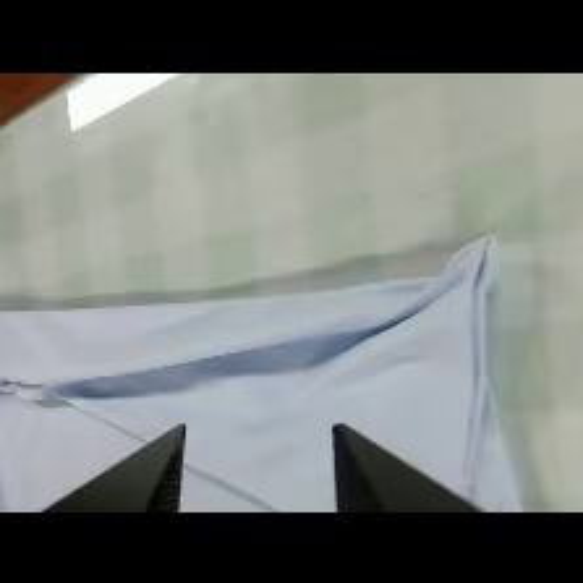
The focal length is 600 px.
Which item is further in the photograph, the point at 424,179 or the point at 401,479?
the point at 424,179

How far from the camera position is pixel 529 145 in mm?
284

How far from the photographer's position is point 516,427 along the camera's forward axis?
29.2 centimetres

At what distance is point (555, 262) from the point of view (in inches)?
11.05

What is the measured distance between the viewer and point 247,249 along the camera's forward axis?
375 mm

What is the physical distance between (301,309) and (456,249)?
95 mm

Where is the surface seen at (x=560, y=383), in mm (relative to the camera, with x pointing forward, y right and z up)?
(280, 122, -42)

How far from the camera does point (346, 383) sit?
34.2 cm

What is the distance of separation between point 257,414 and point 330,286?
0.318ft

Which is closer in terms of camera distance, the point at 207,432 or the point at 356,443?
the point at 356,443

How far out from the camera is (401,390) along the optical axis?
0.323m

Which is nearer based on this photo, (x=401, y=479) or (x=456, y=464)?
(x=401, y=479)

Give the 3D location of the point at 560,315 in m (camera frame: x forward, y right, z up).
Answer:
(0.280, 0.122, -0.011)

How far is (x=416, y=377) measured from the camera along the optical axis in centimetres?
31.9

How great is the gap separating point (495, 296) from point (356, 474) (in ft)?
0.530

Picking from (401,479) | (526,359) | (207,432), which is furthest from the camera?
(207,432)

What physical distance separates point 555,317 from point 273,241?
0.161 metres

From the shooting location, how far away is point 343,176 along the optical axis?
0.335 meters

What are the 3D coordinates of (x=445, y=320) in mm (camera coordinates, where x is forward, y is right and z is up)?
(307, 78, -15)

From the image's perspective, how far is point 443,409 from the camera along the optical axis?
311 millimetres

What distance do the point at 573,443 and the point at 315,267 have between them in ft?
0.519

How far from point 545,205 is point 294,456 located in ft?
0.647

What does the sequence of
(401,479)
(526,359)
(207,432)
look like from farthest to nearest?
(207,432) > (526,359) > (401,479)
